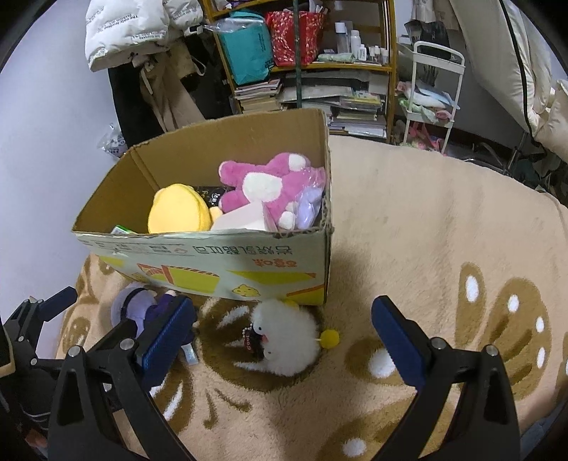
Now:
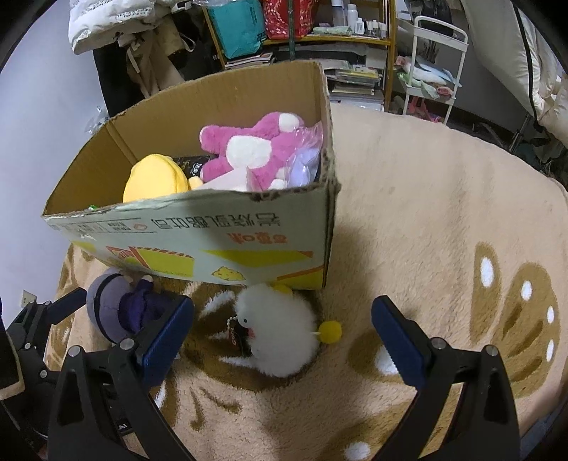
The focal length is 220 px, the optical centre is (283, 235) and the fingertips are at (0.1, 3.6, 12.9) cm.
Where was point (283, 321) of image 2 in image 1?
[291, 328]
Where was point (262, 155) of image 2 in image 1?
[274, 190]
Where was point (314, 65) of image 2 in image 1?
[319, 112]
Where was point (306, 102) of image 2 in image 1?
[313, 144]
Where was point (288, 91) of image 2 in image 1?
[297, 134]
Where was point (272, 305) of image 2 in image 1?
[282, 316]
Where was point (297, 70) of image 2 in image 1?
[305, 117]
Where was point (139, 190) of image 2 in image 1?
[165, 215]
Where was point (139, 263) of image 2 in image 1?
[165, 280]
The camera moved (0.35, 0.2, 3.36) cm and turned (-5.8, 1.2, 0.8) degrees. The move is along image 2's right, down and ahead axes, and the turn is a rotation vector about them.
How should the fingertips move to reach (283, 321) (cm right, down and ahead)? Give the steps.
In image 1: (291, 328)
Lens distortion: too large to triangulate
Estimated depth ~ 12.1 cm
Right of the camera ~ 0.0 cm
Down from the camera ~ 5.0 cm
From the fingertips = (right, down, depth) - fingertips = (0.0, 5.0, 12.1) - (0.1, 3.6, 12.9) = (-0.1, 1.4, -0.8) cm
Is that point where the fingertips would close? maybe
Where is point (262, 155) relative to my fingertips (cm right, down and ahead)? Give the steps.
In image 1: (274, 190)
Lens distortion: too large to triangulate
Estimated depth ~ 17.7 cm
Right of the camera ~ -1.7 cm
Down from the camera ~ -6.8 cm
From the fingertips = (right, down, depth) - fingertips = (-1.7, -6.8, 17.7) - (0.1, 3.6, 12.9) = (-1.8, -10.4, 4.8) cm
Is that point where the fingertips would close? no
